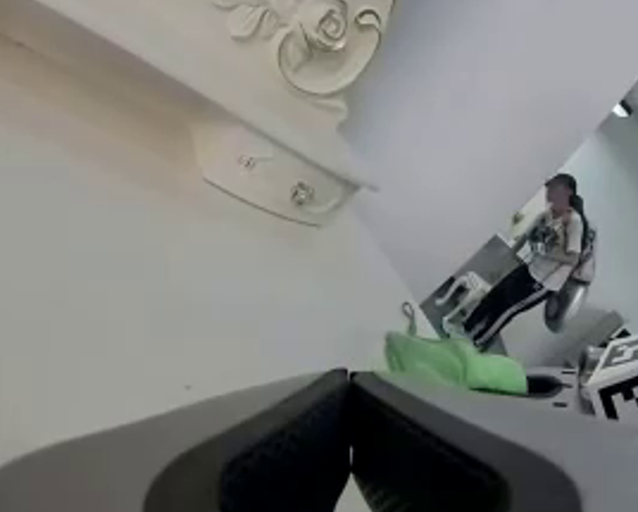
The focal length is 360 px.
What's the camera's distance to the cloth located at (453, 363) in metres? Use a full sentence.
Relative to the camera, the cloth located at (453, 363) sits at a depth of 0.352 metres.
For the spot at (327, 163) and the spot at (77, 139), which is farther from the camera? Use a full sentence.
Measured from the camera, the farther of the spot at (327, 163) and the spot at (77, 139) is the spot at (327, 163).
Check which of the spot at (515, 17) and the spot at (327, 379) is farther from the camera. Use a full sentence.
Ranking the spot at (515, 17) and the spot at (327, 379) by depth, the farther comes out as the spot at (515, 17).
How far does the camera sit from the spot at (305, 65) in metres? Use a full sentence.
The range from the camera to the spot at (305, 65) is 0.384 metres.
